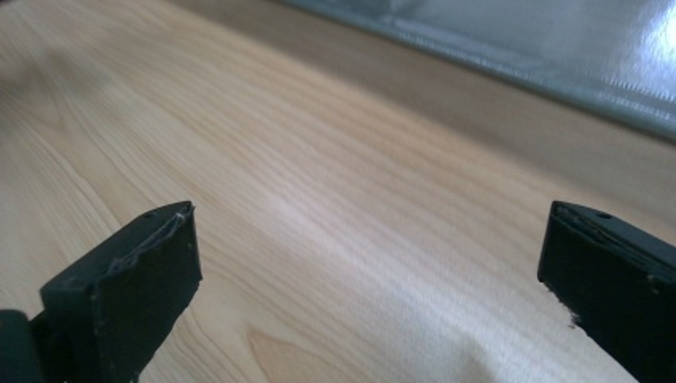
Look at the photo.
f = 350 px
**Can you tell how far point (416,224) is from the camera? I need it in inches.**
Its depth is about 6.5 in.

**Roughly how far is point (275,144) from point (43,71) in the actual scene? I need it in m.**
About 0.242 m.

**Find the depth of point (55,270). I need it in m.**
0.174 m from the camera.

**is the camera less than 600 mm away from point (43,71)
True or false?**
true

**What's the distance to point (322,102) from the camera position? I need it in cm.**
22.5 cm, roughly.

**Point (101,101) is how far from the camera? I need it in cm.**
Estimated at 25.8 cm.

